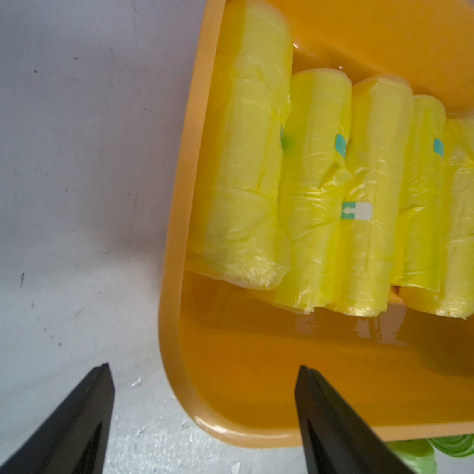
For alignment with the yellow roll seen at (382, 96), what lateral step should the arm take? About 0.103 m right.
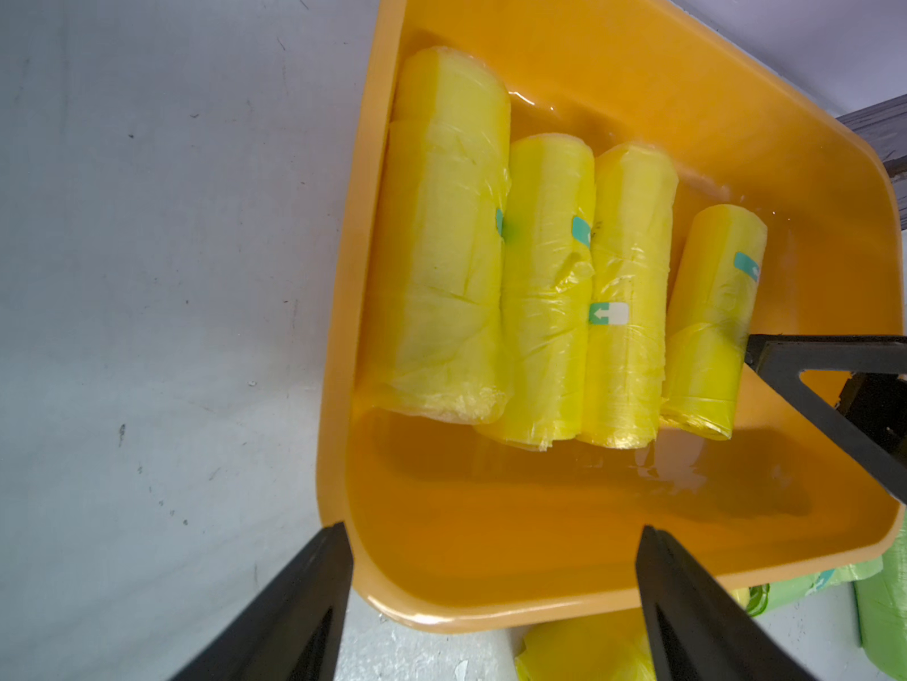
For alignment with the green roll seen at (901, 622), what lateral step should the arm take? About 0.316 m right.
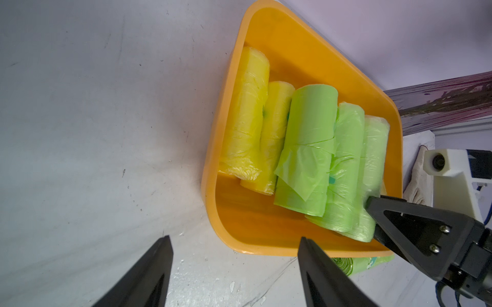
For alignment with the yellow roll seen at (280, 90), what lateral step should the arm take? About 0.047 m right.
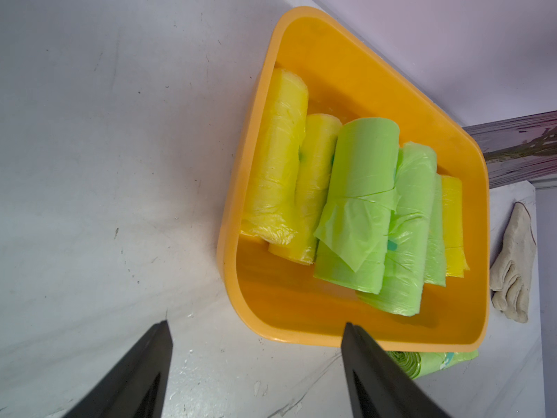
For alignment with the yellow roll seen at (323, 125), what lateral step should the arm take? About 0.053 m right.
